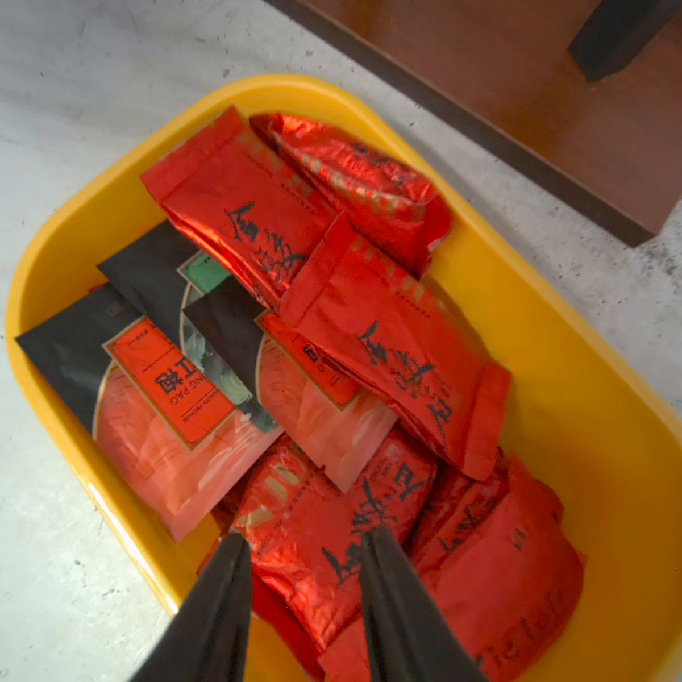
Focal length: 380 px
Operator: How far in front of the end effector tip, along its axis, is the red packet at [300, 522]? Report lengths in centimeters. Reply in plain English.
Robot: The red packet at [300, 522] lies ahead of the gripper tips, along the gripper axis, by 3 centimeters.
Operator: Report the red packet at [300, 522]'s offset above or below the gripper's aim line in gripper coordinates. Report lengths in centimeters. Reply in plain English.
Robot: The TCP, moving up or down in the gripper frame to center on the red packet at [300, 522], needs to go 3 centimeters down.
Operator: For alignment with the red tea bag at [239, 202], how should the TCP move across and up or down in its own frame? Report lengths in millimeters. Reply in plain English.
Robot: To line the gripper up with the red tea bag at [239, 202] in its own frame, it should move 26 millimeters to the left and 64 millimeters up.
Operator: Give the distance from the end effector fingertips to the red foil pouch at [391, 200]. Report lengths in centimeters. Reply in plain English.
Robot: Measured at the fingertips, my distance to the red foil pouch at [391, 200] is 11 centimeters.
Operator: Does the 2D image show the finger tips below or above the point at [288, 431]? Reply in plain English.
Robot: The finger tips appear below the point at [288, 431] in the 2D image.
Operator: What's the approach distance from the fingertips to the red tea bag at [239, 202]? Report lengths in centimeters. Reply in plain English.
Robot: The forward offset of the red tea bag at [239, 202] from the gripper's fingertips along the tool axis is 9 centimeters.
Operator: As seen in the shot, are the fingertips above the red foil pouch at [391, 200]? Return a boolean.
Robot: False.
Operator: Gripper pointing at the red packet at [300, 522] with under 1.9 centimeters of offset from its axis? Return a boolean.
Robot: False
